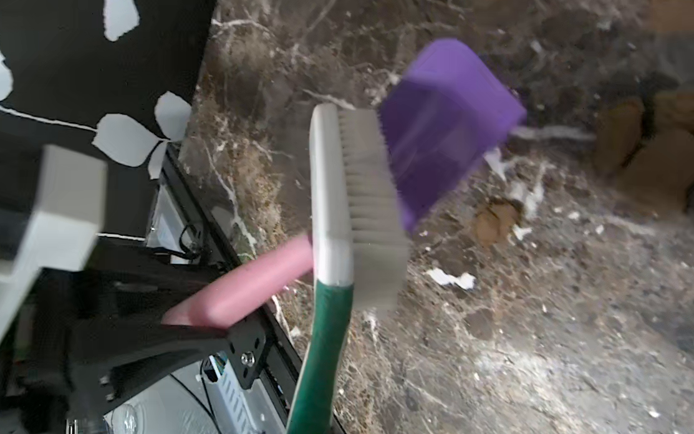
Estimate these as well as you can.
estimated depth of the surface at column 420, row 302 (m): 0.267
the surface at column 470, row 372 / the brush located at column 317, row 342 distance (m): 0.159
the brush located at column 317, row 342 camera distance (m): 0.108
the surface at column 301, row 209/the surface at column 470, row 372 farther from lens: surface at column 301, row 209
